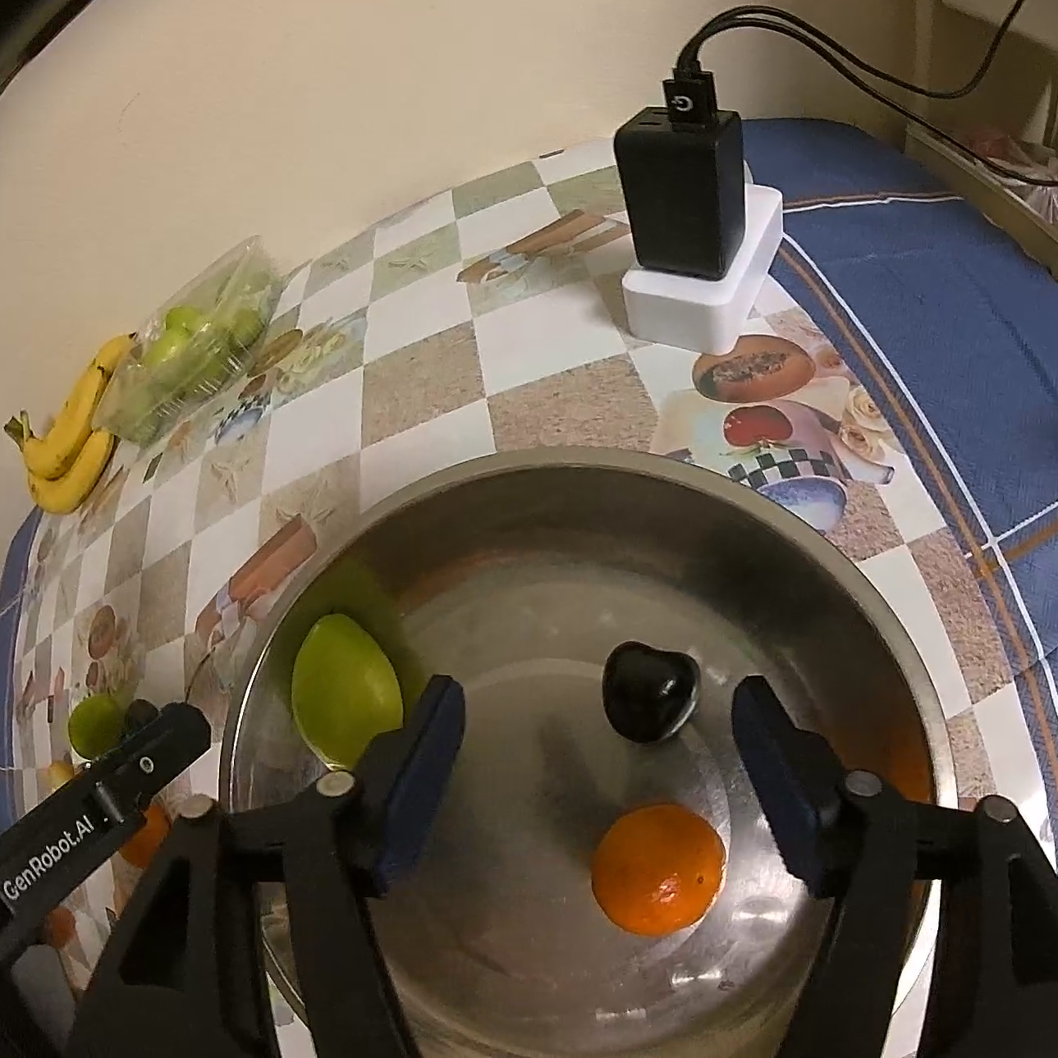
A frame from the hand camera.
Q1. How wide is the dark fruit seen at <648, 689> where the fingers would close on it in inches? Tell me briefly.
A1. 1.1 inches wide.

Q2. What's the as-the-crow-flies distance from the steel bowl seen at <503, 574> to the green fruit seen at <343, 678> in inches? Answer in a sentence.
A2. I'd say 2.6 inches.

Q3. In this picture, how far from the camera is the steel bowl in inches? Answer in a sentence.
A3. Its depth is about 6.8 inches.

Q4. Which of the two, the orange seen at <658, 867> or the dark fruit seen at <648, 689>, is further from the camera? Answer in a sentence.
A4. My answer is the dark fruit.

